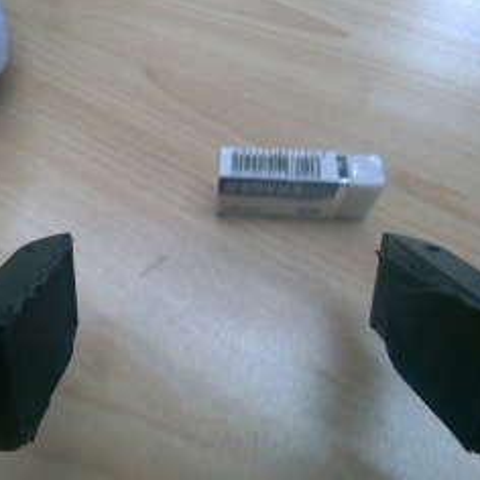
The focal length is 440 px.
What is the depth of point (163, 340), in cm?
11.3
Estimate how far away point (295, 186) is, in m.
0.115
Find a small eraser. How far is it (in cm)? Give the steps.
Position in the image: (312, 184)
Edges: (218, 180), (382, 186)
Size in the image = √((382 - 218)² + (186 - 180)²) = 164 px
Actual size ≈ 4.2 cm
Depth = focal length · actual size / size in the image = 440 · 4.2 / 164 = 11.3 cm
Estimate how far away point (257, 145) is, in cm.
14.1
